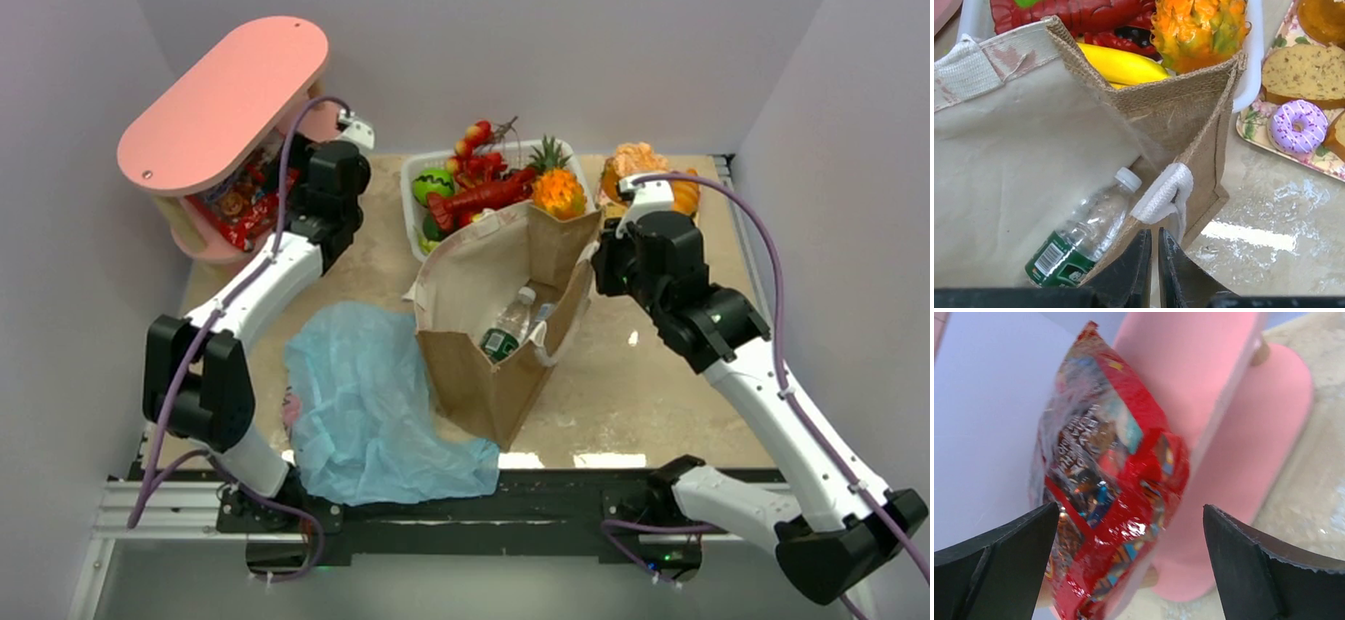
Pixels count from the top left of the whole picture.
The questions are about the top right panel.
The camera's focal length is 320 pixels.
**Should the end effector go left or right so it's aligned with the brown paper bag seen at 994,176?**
Left

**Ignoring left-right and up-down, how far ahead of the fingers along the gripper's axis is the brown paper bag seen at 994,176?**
13.5 cm

